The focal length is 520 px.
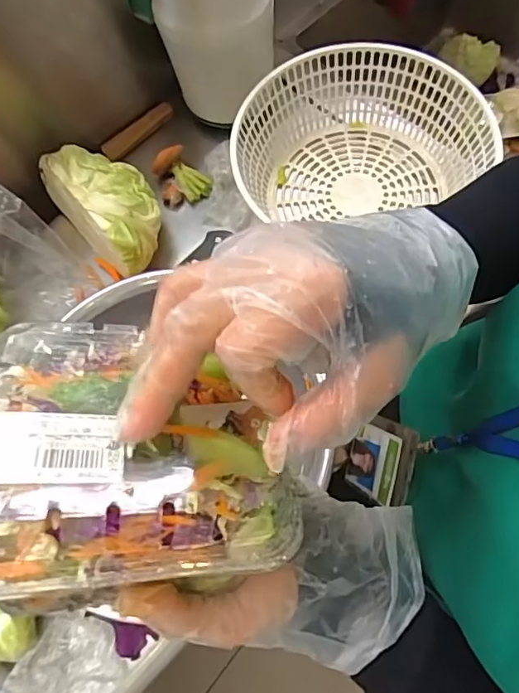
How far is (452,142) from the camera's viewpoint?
0.566 metres

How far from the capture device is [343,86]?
0.590m

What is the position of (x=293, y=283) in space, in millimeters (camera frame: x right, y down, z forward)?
(12, -23, 183)

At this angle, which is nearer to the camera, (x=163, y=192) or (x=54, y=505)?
(x=54, y=505)

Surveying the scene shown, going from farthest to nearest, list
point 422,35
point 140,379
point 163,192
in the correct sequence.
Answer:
point 422,35
point 163,192
point 140,379

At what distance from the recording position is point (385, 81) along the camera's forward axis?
1.895 ft

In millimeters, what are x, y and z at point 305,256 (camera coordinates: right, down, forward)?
(17, -34, 191)

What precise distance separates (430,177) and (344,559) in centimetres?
46.3

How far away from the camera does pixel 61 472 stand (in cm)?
19.7

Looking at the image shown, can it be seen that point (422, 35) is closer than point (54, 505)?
No

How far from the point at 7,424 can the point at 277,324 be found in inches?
4.31

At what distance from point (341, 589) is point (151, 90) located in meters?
0.664

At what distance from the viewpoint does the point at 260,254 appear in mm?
194

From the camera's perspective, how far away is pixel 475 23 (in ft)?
3.266

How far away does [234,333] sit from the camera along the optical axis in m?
0.189

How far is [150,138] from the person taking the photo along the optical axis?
0.662 metres

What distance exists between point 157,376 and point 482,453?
183 mm

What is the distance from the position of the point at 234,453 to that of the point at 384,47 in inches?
20.12

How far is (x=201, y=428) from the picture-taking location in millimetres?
226

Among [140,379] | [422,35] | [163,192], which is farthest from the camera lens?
[422,35]

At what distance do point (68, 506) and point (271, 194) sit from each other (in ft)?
1.518

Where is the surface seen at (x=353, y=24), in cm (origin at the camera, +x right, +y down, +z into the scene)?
(15.1, -51.5, 80.8)
